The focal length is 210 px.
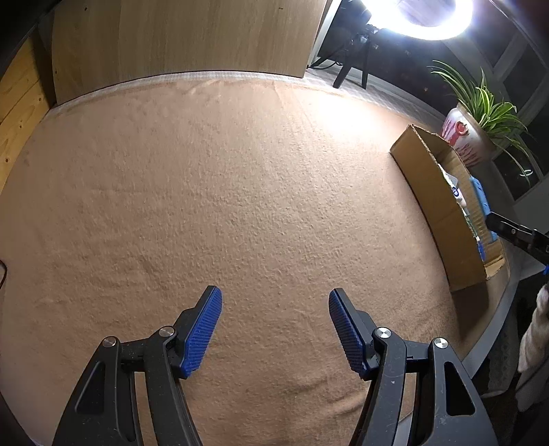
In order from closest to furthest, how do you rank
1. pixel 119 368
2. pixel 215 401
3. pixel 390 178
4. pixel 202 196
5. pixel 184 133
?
pixel 119 368 → pixel 215 401 → pixel 202 196 → pixel 184 133 → pixel 390 178

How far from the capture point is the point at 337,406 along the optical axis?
130 mm

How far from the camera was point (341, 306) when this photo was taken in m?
0.097

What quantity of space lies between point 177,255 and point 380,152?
1.051 feet

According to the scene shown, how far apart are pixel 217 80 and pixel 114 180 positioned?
24.3 centimetres

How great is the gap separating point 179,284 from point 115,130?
0.228 meters

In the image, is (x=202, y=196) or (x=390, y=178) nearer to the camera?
(x=202, y=196)

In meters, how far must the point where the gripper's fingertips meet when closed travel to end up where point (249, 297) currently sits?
0.037

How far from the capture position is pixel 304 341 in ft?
0.499

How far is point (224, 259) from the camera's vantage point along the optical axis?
0.544 ft

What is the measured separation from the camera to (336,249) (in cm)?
19.5

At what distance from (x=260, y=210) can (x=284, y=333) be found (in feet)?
0.358

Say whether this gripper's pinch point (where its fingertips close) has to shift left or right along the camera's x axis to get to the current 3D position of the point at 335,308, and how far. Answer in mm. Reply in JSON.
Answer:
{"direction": "right", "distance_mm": 32}

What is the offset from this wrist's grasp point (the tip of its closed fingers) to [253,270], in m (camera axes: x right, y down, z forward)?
(-0.018, -0.005, 0.037)

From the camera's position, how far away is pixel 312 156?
243 millimetres

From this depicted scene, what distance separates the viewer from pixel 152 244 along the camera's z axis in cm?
15.5

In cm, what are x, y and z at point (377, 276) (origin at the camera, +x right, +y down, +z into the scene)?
(10.3, 4.4, 19.4)

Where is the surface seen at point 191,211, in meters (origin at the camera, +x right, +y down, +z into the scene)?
(-0.074, -0.020, 0.176)

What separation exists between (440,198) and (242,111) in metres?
0.299

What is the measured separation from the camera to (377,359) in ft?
0.207

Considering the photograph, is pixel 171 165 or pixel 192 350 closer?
pixel 192 350

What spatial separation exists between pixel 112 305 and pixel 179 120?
0.224 metres

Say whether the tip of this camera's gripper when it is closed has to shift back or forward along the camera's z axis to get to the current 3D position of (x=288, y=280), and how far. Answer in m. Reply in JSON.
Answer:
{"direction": "forward", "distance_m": 0.041}

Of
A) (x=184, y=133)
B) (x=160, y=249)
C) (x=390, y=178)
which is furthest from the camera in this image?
(x=390, y=178)

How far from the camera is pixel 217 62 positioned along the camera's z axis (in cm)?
29.4

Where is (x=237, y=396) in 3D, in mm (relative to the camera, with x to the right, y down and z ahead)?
(-28, 121, 121)

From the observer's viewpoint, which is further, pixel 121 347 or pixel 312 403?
pixel 312 403
